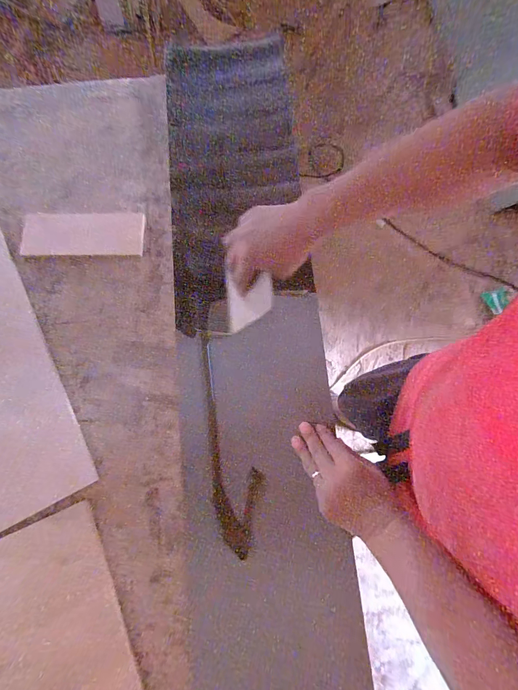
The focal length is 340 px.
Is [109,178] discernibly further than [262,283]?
Yes

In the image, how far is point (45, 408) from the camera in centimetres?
51.3

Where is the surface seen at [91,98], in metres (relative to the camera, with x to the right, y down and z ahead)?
(-0.312, -0.460, 0.629)

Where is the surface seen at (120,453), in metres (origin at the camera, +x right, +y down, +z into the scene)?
(-0.205, 0.161, 0.499)

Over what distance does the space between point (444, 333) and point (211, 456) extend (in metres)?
1.190

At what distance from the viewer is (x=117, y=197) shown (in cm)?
60.3

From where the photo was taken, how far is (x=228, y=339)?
1.736 ft

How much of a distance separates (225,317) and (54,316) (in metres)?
0.282

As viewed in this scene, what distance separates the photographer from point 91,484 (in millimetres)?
488

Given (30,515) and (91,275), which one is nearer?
(30,515)

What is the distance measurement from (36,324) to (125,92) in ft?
1.570

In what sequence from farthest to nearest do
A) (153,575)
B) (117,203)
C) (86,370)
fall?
(117,203)
(86,370)
(153,575)

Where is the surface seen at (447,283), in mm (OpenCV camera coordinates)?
(774, -255, 1382)

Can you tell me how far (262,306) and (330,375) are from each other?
866 mm

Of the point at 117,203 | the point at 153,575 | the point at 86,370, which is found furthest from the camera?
the point at 117,203

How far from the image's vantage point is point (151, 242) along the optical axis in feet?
1.921

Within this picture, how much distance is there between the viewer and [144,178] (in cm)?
62.6

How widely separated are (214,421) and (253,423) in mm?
58

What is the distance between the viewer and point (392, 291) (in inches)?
54.98

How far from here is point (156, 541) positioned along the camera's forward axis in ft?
1.539

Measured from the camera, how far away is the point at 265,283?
20.85 inches

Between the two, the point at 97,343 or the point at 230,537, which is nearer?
the point at 230,537

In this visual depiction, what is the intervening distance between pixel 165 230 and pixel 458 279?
1267mm
